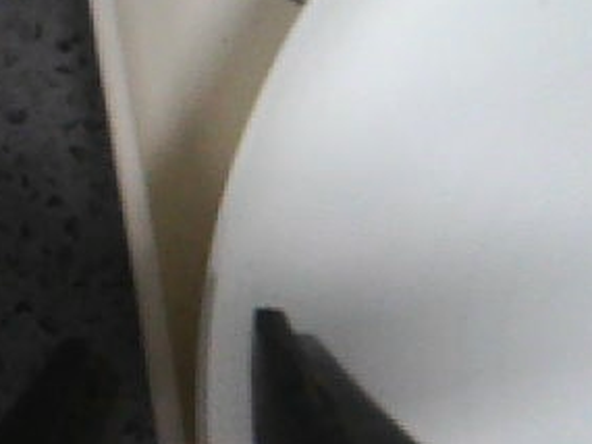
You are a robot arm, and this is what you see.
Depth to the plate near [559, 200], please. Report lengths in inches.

I'd say 6.7 inches.

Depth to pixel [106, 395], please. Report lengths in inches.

I'd say 4.4 inches.

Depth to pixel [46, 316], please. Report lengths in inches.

I'd say 5.6 inches.

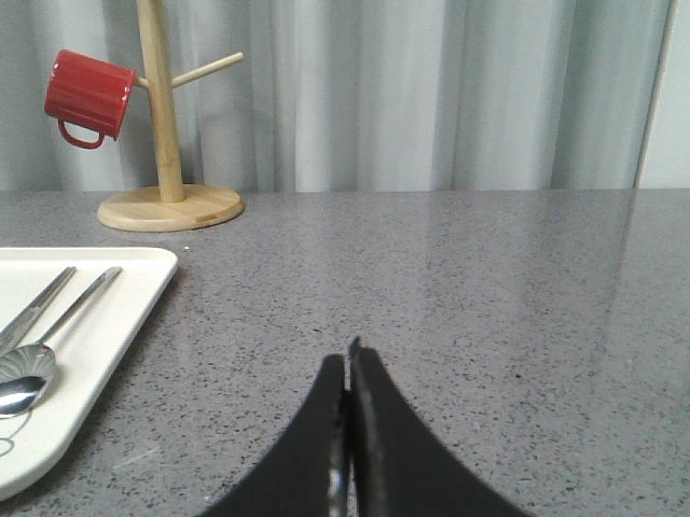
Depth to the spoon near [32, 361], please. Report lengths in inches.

I'd say 11.3 inches.

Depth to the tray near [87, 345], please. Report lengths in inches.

I'd say 12.9 inches.

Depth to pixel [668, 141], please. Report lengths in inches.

I'd say 26.2 inches.

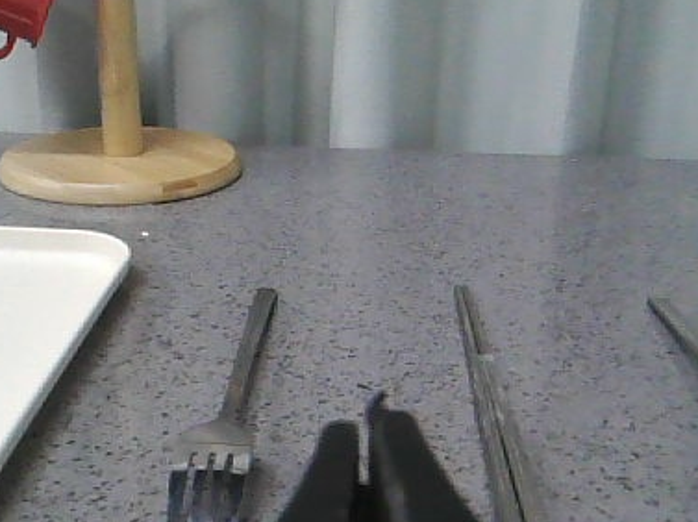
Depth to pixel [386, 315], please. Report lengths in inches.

I'd say 16.0 inches.

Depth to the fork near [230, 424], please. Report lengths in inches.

I'd say 12.3 inches.

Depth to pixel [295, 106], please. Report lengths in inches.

I'd say 26.6 inches.

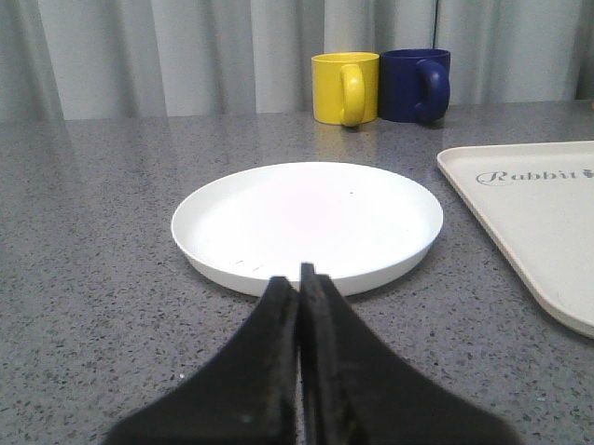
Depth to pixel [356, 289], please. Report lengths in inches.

I'd say 10.0 inches.

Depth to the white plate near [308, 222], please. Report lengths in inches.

I'd say 13.6 inches.

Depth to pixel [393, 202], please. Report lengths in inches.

I'd say 14.1 inches.

